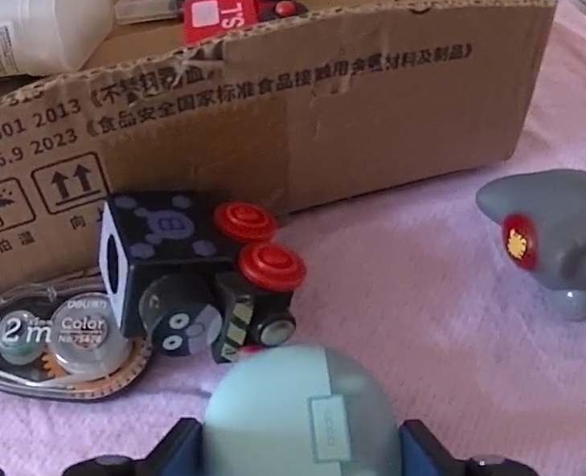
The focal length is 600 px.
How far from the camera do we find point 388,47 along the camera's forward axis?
169 mm

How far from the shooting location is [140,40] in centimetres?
26.3

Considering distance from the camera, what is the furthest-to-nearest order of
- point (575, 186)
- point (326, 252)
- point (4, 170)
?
point (326, 252) → point (575, 186) → point (4, 170)

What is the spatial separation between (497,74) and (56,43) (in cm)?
17.0

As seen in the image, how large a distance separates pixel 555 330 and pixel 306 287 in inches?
3.34

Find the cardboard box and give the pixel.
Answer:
[227,104]

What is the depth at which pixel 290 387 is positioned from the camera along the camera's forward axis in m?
0.143

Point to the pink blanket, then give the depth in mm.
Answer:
[549,392], 170 mm

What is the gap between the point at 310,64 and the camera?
16.5cm

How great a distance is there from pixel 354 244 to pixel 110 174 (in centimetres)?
8.6

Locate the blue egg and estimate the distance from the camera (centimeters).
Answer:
(301, 457), 13.2 centimeters

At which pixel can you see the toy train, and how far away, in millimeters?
[196,272], 158 millimeters

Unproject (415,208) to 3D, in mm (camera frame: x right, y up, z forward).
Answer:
(45, 11, 217)

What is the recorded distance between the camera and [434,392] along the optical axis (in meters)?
0.170

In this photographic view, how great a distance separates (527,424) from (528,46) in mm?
123

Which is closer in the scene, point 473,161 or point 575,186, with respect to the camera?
point 575,186

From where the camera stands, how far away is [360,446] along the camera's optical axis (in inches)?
5.28

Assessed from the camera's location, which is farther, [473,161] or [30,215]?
[473,161]

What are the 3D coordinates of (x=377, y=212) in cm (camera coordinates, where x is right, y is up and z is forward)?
(3.0, 0.9, 21.5)

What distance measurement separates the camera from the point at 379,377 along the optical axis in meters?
0.174

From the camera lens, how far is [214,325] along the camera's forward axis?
0.155 meters
